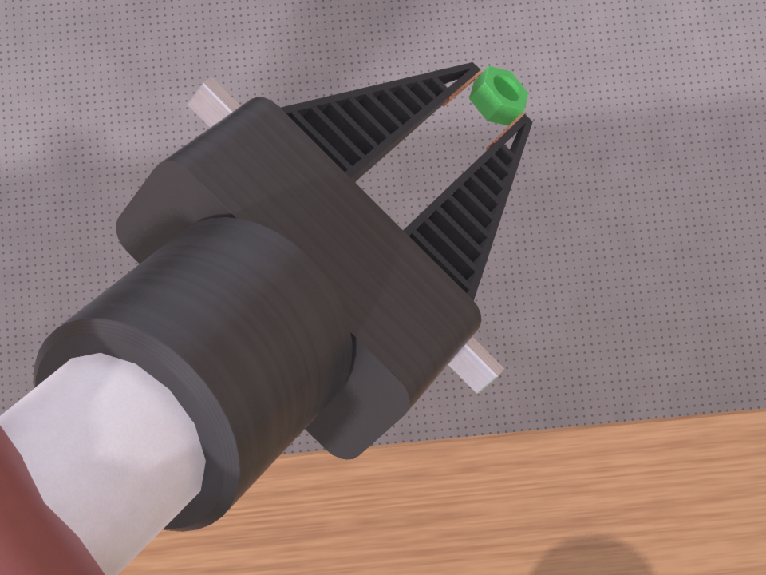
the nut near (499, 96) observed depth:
57.6 centimetres
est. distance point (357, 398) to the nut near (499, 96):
17.1 centimetres
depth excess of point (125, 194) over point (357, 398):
128.7 centimetres
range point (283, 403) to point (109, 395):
5.1 centimetres
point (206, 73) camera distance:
176.2 centimetres
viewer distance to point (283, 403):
40.8 centimetres
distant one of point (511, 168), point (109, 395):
point (511, 168)
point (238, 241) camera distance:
42.4 centimetres
